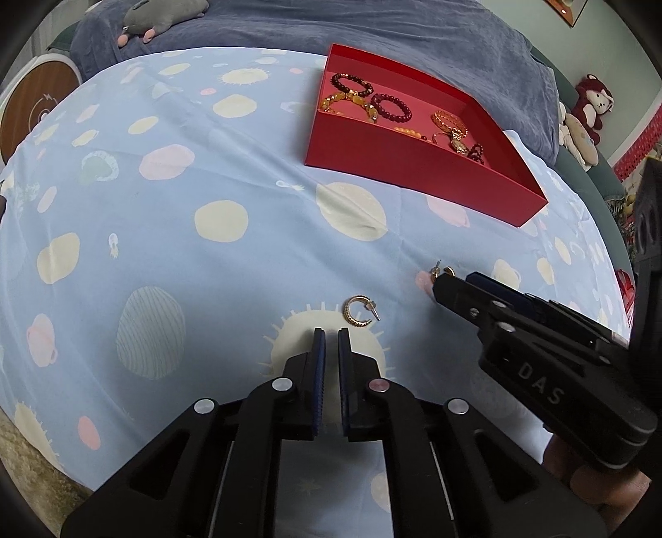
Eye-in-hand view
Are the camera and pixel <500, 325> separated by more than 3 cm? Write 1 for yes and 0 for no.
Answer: 1
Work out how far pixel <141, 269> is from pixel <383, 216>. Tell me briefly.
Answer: approx 16.2 cm
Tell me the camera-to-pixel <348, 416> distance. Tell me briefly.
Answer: The depth is 7.0 cm.
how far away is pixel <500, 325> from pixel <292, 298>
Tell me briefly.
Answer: About 10.1 cm.
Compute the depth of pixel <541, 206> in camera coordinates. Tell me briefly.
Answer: Somewhere near 19.1 cm.
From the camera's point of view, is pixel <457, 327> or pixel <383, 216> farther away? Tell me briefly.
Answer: Pixel <383, 216> is deeper.
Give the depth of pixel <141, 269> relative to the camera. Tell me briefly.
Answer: Maybe 11.6 cm.
